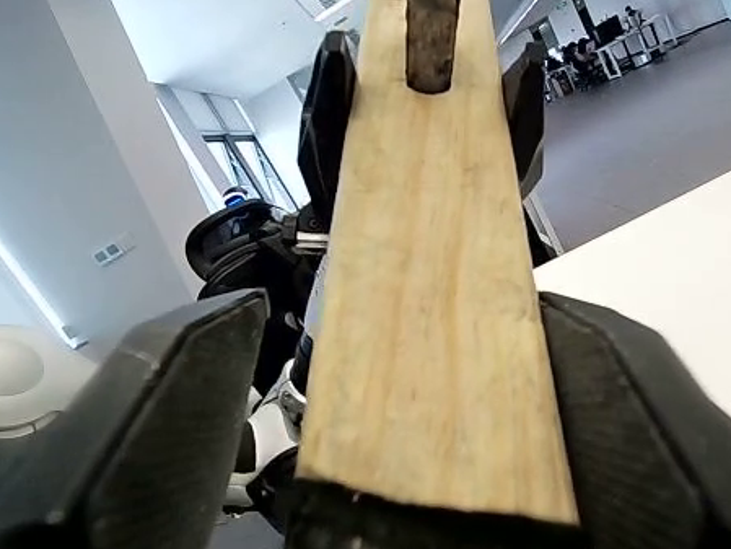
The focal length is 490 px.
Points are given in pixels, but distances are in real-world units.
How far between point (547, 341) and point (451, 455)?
26 mm

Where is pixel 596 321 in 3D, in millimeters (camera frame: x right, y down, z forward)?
(35, 7, 72)

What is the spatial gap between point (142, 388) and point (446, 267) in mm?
52

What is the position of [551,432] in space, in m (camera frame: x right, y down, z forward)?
(0.027, 0.023, 0.071)

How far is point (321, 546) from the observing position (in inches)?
2.56

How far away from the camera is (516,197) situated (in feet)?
0.332

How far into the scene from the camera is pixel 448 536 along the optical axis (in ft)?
0.211

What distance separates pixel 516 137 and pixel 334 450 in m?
0.091

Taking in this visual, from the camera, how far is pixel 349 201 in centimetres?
10.2

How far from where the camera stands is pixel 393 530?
6.5 cm

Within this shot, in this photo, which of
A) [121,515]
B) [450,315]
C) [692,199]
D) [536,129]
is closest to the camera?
[121,515]

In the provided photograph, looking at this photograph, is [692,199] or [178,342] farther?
[692,199]

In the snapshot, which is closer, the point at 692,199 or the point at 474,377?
the point at 474,377

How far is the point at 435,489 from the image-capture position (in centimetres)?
6.7

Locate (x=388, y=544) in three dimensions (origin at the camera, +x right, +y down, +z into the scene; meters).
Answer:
(0.003, 0.035, 0.064)

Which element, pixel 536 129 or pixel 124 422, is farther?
pixel 536 129

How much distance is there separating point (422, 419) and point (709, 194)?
0.775m

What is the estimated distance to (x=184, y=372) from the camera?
72 millimetres

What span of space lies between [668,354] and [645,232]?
2.320 feet

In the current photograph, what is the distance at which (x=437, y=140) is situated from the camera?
0.109 metres

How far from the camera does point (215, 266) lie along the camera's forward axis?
1079mm

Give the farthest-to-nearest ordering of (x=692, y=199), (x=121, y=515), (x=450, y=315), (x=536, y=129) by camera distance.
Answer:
(x=692, y=199)
(x=536, y=129)
(x=450, y=315)
(x=121, y=515)
